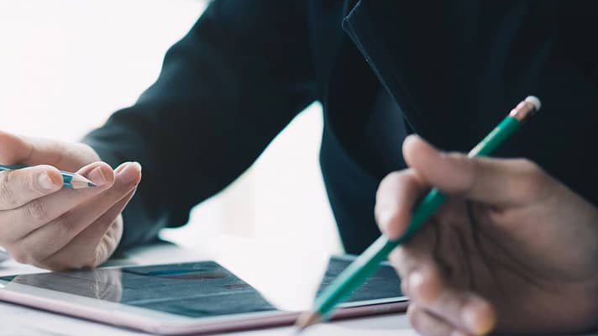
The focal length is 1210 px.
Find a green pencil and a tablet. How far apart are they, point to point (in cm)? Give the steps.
Green pencil: pixel (416, 223), depth ≈ 54.9 cm
Tablet: pixel (175, 295), depth ≈ 64.7 cm
Offset across the image ≈ 11.5 cm
Depth offset = 64.7 − 54.9 = 9.8 cm
Straight-line distance = √(offset across the image² + depth offset²) = √(11.5² + 9.8²) = 15.1 cm
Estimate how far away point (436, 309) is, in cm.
55.7
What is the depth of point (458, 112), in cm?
73.9
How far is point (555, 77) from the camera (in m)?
0.67
